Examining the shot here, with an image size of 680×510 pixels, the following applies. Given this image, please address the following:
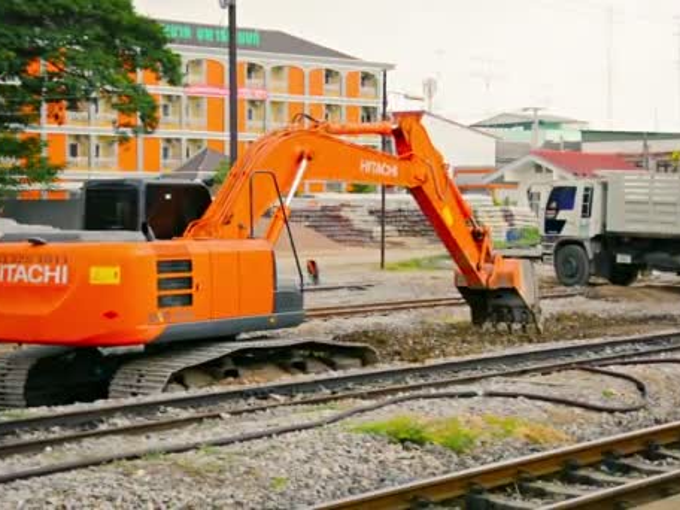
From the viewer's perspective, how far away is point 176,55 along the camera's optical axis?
156 feet

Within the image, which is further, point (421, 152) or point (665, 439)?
point (421, 152)

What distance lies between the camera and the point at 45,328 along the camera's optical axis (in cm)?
1311

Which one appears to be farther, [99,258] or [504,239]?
[504,239]

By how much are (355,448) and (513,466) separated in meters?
1.43

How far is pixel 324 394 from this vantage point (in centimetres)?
1412

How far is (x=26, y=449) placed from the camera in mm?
10809

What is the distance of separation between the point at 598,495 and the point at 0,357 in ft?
27.2

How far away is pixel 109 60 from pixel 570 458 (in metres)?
37.9

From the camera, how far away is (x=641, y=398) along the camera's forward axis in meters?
13.4

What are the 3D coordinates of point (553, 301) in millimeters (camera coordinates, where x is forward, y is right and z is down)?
(27631, 4747, 1042)

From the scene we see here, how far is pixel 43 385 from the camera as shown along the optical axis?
47.5 ft

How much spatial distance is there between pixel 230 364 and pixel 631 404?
15.7 feet

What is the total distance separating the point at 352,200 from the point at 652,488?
59.6m

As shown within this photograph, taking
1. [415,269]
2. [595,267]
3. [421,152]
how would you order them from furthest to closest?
[415,269], [595,267], [421,152]

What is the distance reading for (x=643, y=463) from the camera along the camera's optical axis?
10.8m

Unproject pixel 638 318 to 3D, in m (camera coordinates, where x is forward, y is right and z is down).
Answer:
(24.91, 5.98, 1.27)

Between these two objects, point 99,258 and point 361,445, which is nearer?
point 361,445

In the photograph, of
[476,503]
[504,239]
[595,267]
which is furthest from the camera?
[504,239]

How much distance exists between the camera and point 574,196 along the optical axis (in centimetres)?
3187

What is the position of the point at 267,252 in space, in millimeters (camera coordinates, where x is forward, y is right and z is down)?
(14726, -855, -26)

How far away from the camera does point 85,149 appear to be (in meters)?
79.2

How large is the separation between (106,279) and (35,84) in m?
33.8
